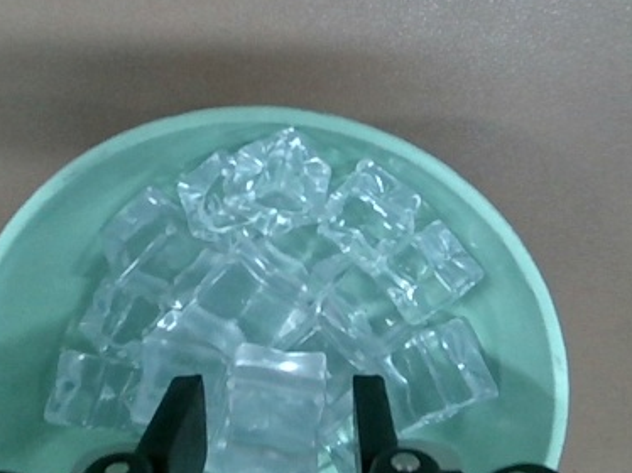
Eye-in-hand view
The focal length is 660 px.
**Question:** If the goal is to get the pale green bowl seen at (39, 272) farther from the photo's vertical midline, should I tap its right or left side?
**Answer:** right

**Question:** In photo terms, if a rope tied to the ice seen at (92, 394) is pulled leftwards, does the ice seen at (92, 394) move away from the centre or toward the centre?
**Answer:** away from the centre

